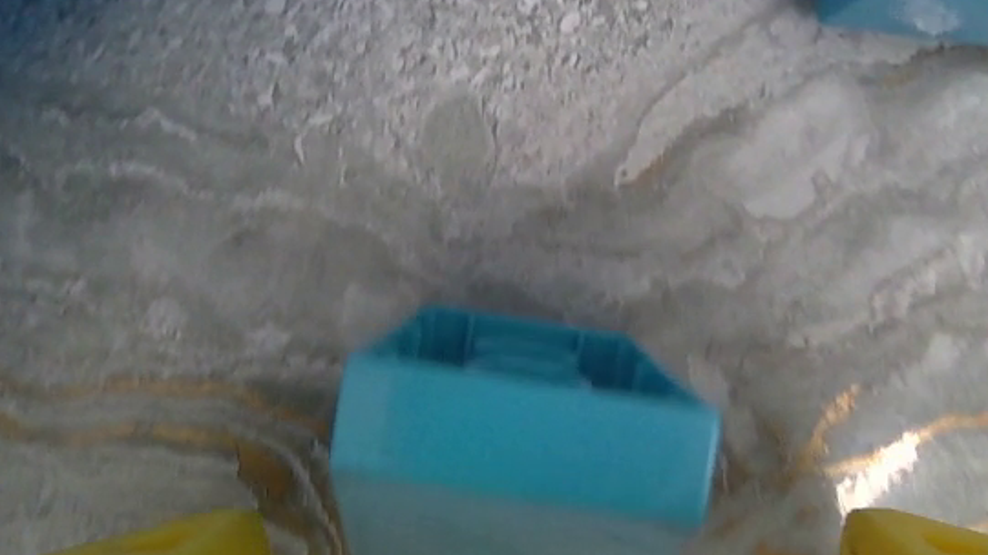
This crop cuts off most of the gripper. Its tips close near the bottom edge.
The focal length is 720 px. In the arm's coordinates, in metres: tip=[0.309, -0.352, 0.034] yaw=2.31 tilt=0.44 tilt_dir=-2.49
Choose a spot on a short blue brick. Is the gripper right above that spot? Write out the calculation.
Short blue brick: pixel (523, 466)
Spot straight below the gripper: (552, 549)
Gap right in the image ≈ -0.004 m
Gap up in the image ≈ 0.020 m
Image right, in the arm's axes = (cos(yaw), sin(yaw)) = (cos(2.31), sin(2.31)) = (-0.674, 0.739)
Image up, in the arm's axes = (-sin(yaw), cos(yaw)) = (-0.739, -0.674)
Move = gap right × image right + gap up × image up = -0.004 × (-0.674, 0.739) + 0.020 × (-0.739, -0.674) = (-0.012, -0.016) m
Target = tip + move = (0.309, -0.352) + (-0.012, -0.016) = (0.297, -0.368) m
Distance to move = √((-0.012)² + (-0.016)²) = 0.02000 m
Lined up (within 0.02 m)? 0.02000 ≥ 0.02, so no
